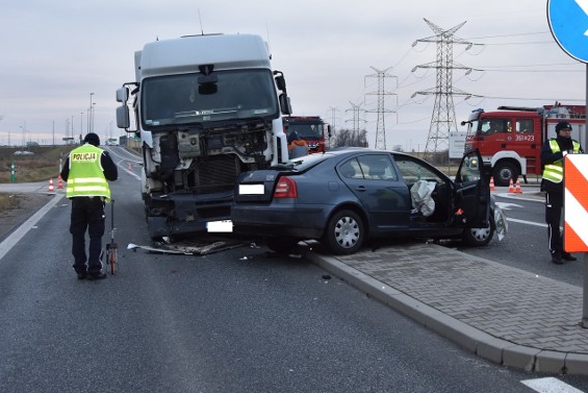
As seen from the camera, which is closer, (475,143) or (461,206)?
(461,206)

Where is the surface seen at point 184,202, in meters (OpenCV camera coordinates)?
(-1.64, 0.09, 11.10)

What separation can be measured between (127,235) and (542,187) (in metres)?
7.36

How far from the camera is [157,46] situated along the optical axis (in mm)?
12317

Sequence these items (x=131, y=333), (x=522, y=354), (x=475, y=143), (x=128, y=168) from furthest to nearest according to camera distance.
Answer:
(x=128, y=168)
(x=475, y=143)
(x=131, y=333)
(x=522, y=354)

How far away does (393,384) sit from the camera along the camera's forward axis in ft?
15.3

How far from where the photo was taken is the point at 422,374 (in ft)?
15.9

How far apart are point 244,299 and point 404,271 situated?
1.91 metres

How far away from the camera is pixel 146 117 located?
38.4 ft

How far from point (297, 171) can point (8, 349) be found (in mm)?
4646

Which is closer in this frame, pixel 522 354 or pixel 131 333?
pixel 522 354

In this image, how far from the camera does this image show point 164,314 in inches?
268

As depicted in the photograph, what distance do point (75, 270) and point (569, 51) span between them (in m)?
6.26

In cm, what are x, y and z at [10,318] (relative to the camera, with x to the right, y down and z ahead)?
(-255, 109, 680)

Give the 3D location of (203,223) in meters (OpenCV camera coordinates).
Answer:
(-1.36, 0.40, 11.09)

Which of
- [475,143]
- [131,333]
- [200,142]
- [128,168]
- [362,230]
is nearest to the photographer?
[131,333]

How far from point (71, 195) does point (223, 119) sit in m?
3.42

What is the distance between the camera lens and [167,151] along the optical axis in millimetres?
11544

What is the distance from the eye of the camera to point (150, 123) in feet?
38.1

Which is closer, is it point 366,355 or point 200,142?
point 366,355

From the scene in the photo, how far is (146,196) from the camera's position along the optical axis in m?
11.9

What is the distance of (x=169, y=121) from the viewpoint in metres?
11.6

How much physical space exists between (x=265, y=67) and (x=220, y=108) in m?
1.12
